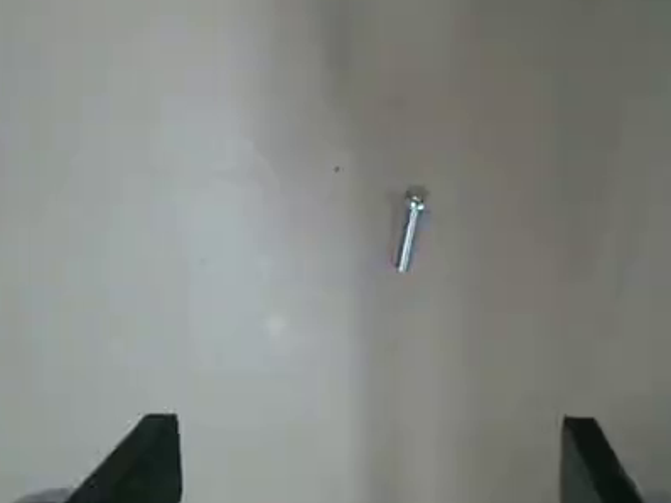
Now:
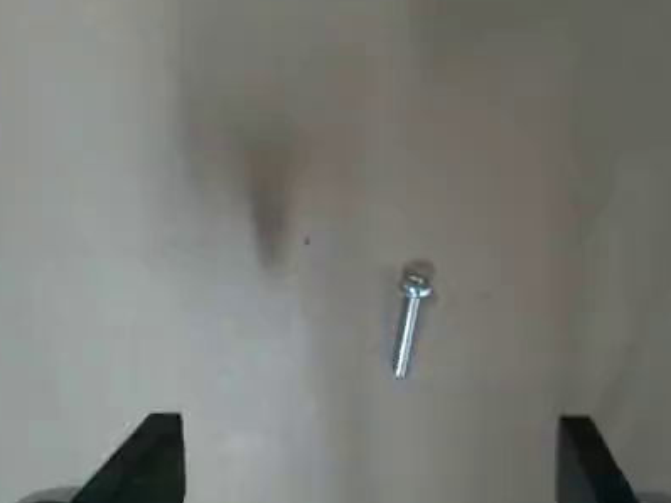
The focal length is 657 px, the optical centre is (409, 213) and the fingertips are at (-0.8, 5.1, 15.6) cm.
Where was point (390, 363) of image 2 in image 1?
[393, 263]
